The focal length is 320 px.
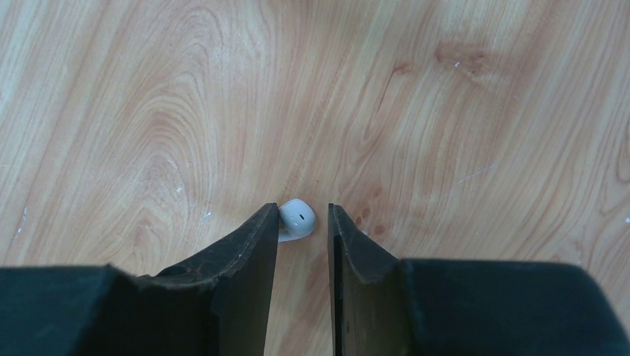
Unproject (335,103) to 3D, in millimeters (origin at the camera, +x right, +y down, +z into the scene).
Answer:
(11, -35, 152)

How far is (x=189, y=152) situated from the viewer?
0.499 feet

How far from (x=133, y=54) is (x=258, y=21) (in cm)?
6.0

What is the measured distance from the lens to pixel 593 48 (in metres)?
0.152

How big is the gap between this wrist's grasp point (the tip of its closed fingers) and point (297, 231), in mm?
9

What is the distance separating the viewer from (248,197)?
0.155 meters

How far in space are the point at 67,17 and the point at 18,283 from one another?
16.0 centimetres

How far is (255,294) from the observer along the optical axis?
9.7 centimetres

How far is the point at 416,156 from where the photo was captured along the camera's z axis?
15.5 centimetres

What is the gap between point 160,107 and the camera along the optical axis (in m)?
0.149

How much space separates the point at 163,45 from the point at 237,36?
0.034m

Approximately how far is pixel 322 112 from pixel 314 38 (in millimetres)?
35

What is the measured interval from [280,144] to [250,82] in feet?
0.106

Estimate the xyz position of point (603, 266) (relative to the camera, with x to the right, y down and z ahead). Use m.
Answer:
(0.151, 0.047, 0.164)

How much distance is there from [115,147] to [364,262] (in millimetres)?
133

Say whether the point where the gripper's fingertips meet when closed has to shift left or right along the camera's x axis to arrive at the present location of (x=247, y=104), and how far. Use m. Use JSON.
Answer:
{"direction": "left", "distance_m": 0.024}

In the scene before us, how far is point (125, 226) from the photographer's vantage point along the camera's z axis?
15.5 centimetres

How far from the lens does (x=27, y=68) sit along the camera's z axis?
0.146 m

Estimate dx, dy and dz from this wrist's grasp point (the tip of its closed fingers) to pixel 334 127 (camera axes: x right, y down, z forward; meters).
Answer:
(0.017, -0.041, 0.003)

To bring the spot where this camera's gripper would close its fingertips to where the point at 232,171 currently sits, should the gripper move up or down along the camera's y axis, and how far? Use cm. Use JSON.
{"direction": "up", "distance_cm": 2.0}

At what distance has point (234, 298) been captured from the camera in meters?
0.073

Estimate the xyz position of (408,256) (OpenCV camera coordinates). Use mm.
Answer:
(49, 41, 161)
